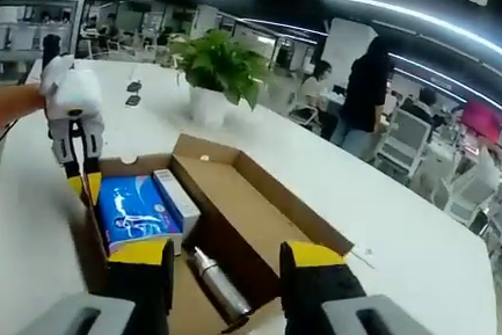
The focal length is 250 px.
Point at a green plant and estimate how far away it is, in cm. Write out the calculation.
Location: (216, 63)
Opposite edges: (207, 88), (229, 38)
Size in pixels = √((229 - 207)² + (88 - 38)²) = 55 px
True size ≈ 18.1 cm
Distance = focal length · true size / size in pixels = 250 · 18.1 / 55 = 82.3 cm
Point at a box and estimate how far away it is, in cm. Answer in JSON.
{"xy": [252, 213], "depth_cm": 34.7}
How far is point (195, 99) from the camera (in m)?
0.828
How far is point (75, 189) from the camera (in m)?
0.295
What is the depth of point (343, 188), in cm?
66.2
